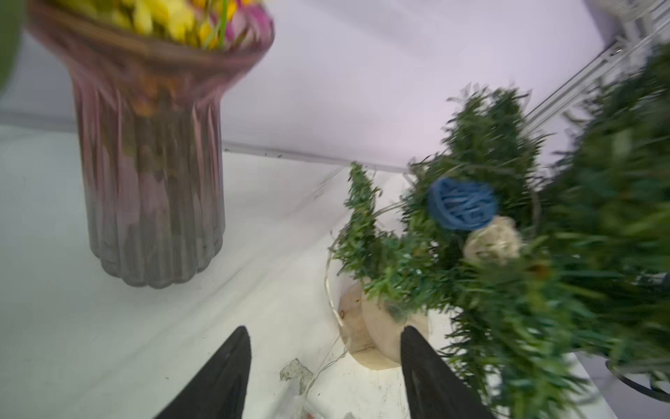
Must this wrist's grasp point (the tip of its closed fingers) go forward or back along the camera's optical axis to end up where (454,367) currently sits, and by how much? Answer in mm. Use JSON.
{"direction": "forward", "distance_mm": 32}

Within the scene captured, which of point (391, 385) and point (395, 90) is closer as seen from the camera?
point (391, 385)

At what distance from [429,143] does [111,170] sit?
21.71 inches

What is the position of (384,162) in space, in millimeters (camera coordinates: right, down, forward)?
(126, -94, 543)

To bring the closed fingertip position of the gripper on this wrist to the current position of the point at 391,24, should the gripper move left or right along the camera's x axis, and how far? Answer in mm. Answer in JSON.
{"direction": "right", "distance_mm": 79}

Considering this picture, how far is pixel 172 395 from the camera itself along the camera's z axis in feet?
0.602

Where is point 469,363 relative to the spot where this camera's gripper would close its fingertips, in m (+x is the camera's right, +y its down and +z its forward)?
(0.075, 0.029, 0.031)

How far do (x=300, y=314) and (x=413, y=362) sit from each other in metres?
0.199

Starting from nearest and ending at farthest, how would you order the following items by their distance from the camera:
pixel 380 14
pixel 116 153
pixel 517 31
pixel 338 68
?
pixel 116 153
pixel 380 14
pixel 338 68
pixel 517 31

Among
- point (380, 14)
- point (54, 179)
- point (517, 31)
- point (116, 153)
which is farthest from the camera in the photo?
point (517, 31)

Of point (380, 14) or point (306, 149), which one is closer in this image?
point (380, 14)

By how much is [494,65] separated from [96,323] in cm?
61.3

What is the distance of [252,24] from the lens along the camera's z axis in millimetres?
101

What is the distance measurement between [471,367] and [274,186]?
28.9 centimetres

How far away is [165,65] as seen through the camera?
0.078 meters

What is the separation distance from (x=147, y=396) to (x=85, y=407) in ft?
0.114

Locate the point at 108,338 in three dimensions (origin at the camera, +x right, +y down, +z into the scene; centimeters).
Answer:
(-17.4, 9.7, 18.4)

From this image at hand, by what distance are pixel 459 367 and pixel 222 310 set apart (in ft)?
0.667

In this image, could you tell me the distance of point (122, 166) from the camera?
0.395 ft

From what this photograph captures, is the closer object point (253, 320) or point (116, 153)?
point (116, 153)

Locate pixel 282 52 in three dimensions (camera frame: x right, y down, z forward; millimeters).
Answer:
(-59, -177, 289)

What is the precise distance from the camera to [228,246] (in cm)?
26.6

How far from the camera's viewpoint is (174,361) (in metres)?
0.194

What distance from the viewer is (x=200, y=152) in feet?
0.477

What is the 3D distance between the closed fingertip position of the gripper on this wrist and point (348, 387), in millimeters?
198

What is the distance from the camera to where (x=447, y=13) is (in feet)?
1.029

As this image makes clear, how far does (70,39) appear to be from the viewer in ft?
0.223
